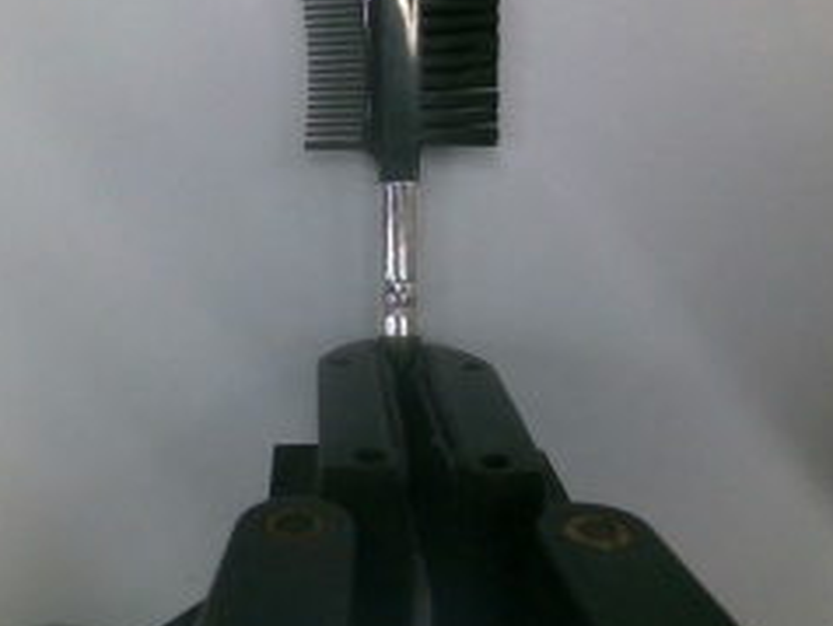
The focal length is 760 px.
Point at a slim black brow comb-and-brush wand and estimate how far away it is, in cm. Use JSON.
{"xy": [400, 15], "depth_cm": 8.3}
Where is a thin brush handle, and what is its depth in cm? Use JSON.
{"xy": [400, 194], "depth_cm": 9.4}
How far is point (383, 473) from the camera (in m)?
0.070
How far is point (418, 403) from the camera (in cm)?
8.5
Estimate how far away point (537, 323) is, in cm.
10.4
